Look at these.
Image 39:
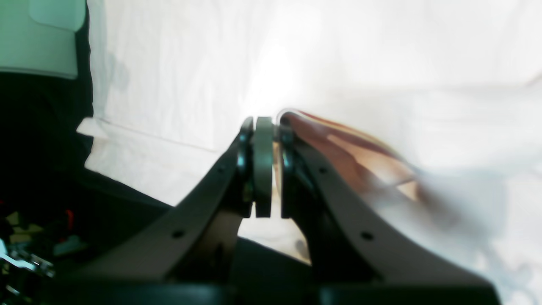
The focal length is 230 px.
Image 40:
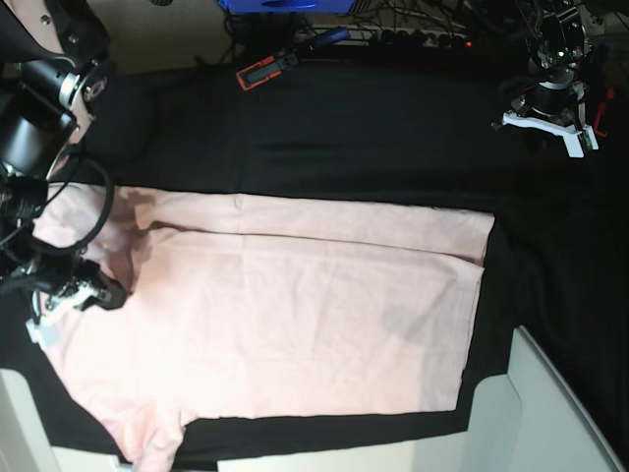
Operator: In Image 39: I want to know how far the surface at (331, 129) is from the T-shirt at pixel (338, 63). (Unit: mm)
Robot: 55
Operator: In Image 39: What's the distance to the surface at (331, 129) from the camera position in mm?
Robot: 195
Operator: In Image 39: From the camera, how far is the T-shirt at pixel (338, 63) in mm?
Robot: 193
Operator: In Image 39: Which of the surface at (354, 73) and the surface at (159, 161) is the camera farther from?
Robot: surface at (159, 161)
